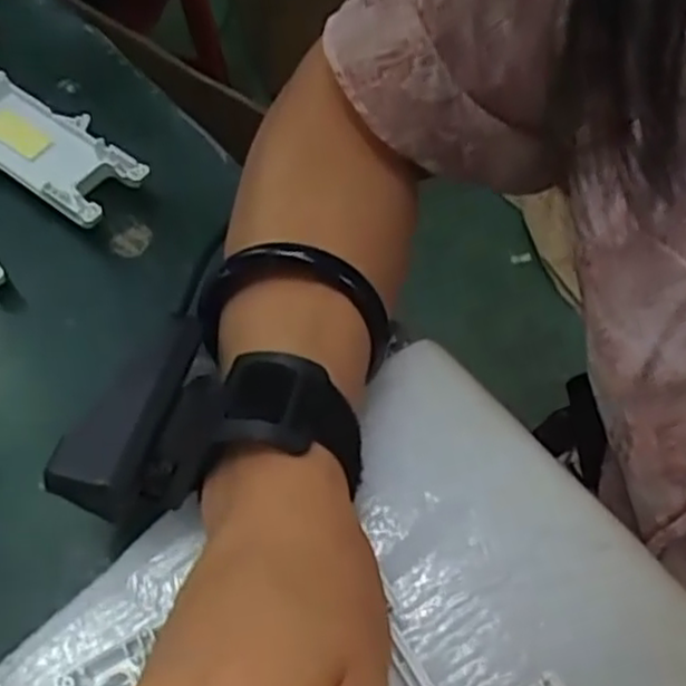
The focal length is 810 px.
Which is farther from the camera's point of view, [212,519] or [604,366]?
[604,366]

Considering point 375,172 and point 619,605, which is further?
point 375,172

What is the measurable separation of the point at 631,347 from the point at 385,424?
3.70 inches

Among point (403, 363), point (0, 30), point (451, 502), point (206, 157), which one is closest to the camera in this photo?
point (451, 502)

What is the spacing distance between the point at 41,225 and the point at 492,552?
0.808 ft

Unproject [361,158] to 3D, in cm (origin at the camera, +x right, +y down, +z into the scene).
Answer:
(0.8, -7.6, 33.4)

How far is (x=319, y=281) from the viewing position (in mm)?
285

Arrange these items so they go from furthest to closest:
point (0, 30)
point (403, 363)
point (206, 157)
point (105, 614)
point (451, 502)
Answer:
point (0, 30) > point (206, 157) > point (403, 363) > point (451, 502) > point (105, 614)

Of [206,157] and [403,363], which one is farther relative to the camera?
[206,157]

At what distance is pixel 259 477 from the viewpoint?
240 millimetres

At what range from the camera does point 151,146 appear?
392mm

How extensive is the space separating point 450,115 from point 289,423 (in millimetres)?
139

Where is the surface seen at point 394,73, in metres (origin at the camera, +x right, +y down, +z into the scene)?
(0.019, -0.101, 0.304)

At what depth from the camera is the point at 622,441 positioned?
316 millimetres

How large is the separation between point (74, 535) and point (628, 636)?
0.642 ft

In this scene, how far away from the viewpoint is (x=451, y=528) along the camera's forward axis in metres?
0.290

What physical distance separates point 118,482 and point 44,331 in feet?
0.385

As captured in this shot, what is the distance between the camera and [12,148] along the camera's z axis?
14.84 inches

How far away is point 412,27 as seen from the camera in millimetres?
299

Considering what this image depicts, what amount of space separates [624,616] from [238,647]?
14.5cm

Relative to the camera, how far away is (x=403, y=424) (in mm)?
314

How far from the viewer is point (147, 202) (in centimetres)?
37.5

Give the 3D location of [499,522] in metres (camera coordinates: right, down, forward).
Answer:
(0.056, 0.065, 0.292)
